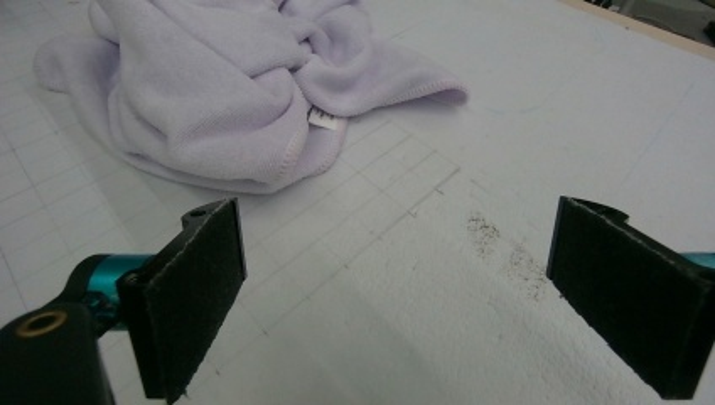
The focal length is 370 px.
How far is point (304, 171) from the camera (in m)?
0.206
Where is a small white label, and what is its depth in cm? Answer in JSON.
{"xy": [324, 120], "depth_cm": 23.3}
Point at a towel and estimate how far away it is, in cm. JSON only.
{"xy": [218, 93], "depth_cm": 19.7}
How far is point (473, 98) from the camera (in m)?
0.265
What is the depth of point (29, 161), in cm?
21.2
